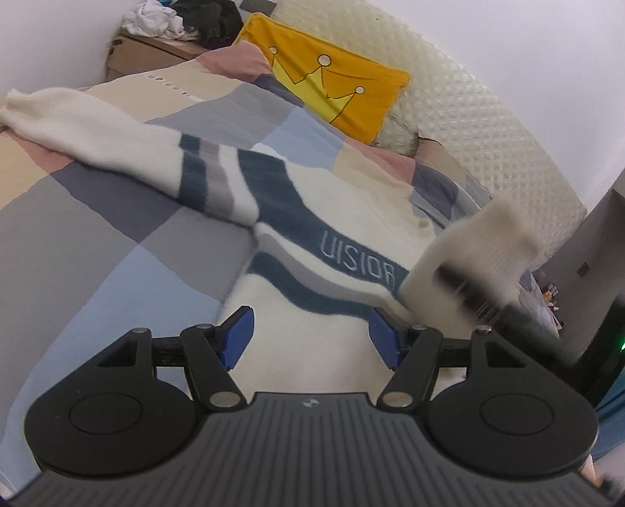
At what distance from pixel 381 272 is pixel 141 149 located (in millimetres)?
383

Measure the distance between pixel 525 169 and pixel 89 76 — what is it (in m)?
1.88

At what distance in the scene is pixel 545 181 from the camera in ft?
3.35

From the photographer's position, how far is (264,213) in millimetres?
374

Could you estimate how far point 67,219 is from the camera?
0.746 ft

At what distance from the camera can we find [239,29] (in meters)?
0.92

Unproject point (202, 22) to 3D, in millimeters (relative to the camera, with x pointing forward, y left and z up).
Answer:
(826, 425, 872)

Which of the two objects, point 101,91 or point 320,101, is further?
point 320,101

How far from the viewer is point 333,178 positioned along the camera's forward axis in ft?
1.77

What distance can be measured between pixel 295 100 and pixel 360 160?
270 millimetres

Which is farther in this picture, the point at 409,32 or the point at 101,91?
the point at 409,32

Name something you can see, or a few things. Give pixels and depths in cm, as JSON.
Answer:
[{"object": "bed", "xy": [98, 233], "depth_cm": 24.3}, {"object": "sweater", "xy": [320, 218], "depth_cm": 45.2}]

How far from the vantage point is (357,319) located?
0.32 metres

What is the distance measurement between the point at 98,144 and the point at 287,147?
1.325ft

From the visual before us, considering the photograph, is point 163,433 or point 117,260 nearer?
point 163,433

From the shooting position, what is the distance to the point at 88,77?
0.75 metres

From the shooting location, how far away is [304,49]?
0.86 metres

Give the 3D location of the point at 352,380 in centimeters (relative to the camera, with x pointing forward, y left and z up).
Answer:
(26.5, -3.9, -13.0)
